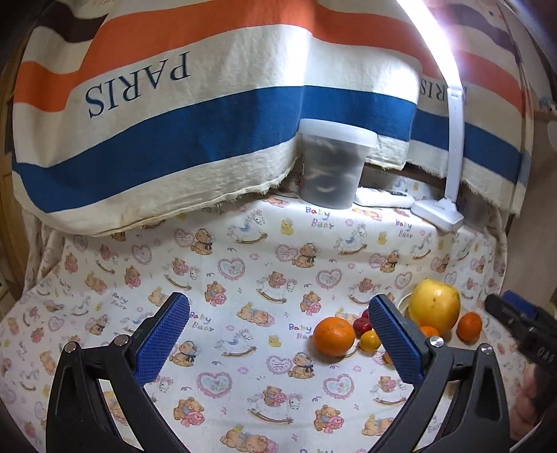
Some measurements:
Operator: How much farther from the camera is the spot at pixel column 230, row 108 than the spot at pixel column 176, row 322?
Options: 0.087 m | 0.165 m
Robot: 0.087 m
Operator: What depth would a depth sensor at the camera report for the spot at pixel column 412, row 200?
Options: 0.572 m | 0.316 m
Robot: 0.316 m
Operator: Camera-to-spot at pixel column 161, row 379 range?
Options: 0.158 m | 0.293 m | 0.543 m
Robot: 0.158 m
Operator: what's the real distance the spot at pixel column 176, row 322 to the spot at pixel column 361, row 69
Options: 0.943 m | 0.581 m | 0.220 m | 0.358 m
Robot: 0.358 m
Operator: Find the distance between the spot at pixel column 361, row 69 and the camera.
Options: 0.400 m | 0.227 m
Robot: 0.227 m
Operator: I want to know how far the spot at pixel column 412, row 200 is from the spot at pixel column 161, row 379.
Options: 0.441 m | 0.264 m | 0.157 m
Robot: 0.441 m
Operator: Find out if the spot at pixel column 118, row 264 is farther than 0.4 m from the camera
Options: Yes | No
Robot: No
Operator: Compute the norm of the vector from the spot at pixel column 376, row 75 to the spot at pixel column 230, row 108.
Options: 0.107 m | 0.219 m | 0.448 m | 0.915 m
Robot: 0.219 m
